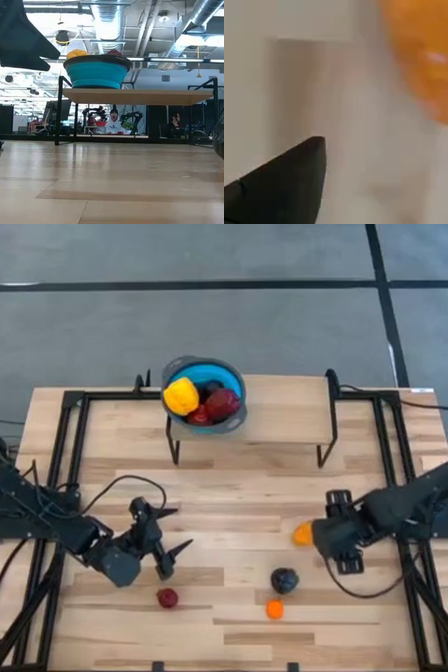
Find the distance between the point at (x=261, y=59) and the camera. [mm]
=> 182
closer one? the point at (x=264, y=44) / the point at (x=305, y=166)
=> point at (x=305, y=166)
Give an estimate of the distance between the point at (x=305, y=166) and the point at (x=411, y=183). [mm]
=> 123
